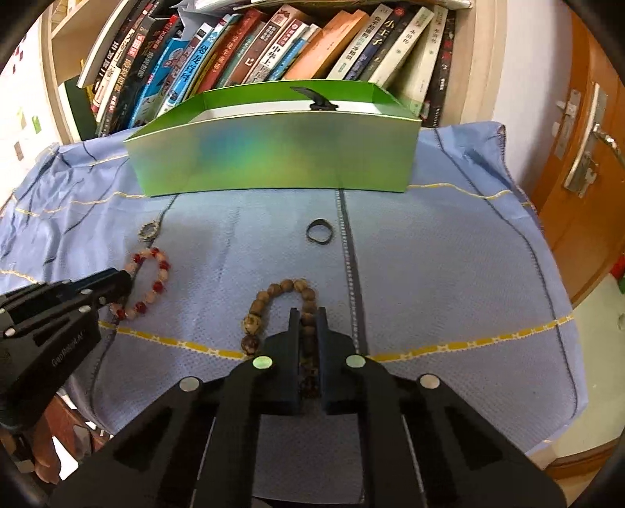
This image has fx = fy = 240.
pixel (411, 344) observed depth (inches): 4.6
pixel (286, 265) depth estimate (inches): 6.3
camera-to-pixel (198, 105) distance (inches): 11.7
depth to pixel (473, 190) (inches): 8.7
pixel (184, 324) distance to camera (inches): 5.1
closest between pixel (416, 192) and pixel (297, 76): pixel (416, 192)
